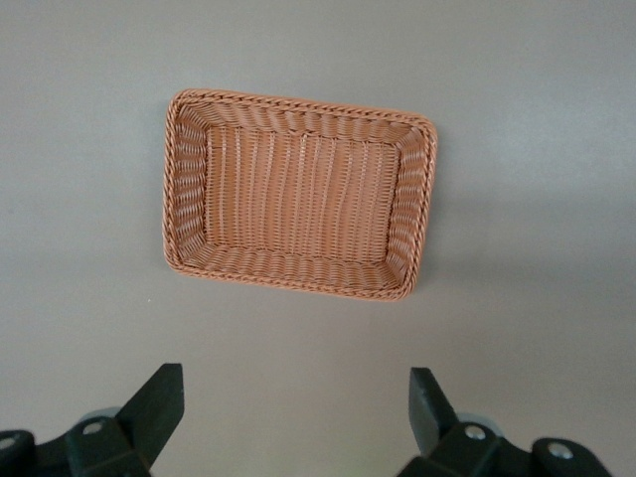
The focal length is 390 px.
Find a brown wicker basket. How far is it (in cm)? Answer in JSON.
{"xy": [299, 194], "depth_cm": 55.6}
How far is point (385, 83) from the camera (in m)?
0.525
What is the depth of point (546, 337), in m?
0.576
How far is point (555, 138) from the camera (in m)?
0.527
